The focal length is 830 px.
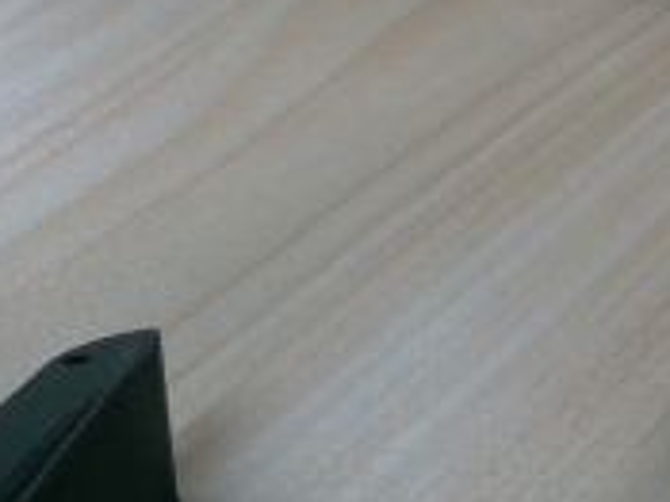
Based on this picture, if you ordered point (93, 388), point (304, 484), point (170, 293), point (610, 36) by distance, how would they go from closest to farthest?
point (93, 388)
point (304, 484)
point (170, 293)
point (610, 36)

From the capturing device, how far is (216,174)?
0.16m

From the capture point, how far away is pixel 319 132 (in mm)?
168

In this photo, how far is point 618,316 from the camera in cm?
14.2

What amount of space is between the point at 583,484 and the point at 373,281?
51 mm

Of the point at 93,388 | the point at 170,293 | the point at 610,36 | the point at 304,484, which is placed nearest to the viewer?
the point at 93,388

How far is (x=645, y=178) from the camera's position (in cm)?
15.7

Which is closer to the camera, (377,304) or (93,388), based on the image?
(93,388)

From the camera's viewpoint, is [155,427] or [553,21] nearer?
[155,427]

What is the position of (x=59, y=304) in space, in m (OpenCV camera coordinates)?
(-0.047, 0.010, 0.150)

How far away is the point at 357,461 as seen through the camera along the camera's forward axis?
0.430ft

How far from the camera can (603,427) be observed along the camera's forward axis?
0.13 meters

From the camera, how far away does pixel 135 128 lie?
6.73 inches

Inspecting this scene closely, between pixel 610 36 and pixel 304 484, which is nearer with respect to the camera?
pixel 304 484

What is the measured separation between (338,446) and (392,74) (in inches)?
3.18

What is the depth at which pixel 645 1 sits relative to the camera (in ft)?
0.60

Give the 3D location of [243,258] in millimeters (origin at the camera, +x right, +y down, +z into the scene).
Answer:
(-16, 2, 153)

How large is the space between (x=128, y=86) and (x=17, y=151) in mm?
25

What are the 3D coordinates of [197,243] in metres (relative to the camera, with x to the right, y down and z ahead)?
(-0.025, -0.001, 0.156)

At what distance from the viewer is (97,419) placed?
8.3cm

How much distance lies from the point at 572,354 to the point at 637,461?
0.069ft
